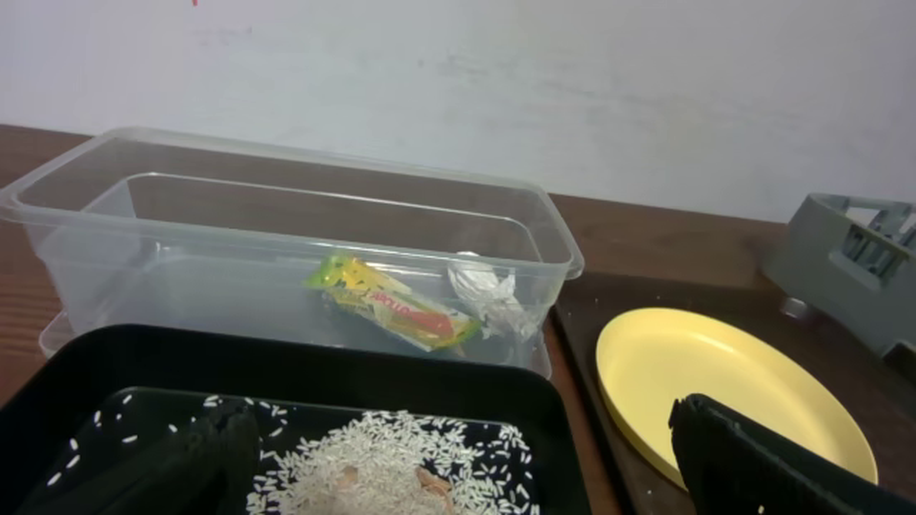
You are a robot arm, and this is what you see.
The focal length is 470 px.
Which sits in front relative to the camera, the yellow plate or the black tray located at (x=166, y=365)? black tray
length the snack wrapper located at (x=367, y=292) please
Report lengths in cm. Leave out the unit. 10.1
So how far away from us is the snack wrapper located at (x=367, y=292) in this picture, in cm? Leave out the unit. 26.9
